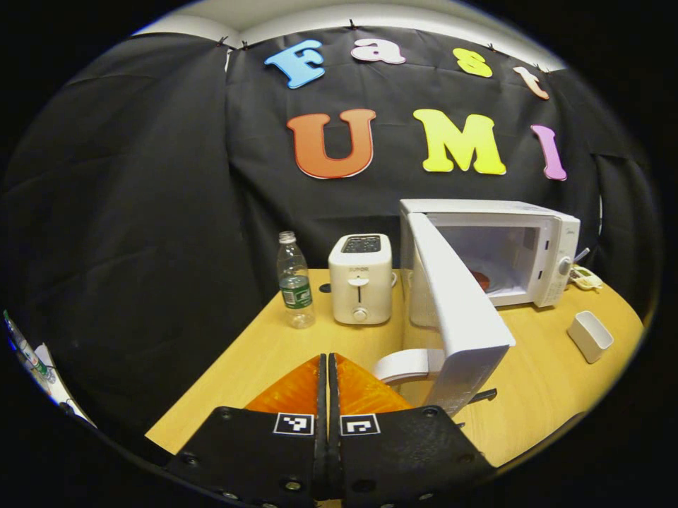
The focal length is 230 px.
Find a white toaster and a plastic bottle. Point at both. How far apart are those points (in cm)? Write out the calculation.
White toaster: pixel (361, 279), depth ≈ 39.1 cm
Plastic bottle: pixel (289, 259), depth ≈ 39.2 cm
Difference across the image ≈ 13.3 cm
Depth difference = 39.2 − 39.1 = 0.1 cm
Total distance = √(difference across the image² + depth difference²) = √(13.3² + 0.1²) = 13.3 cm
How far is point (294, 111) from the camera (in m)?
0.63
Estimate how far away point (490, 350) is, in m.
0.07
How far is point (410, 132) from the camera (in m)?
0.64
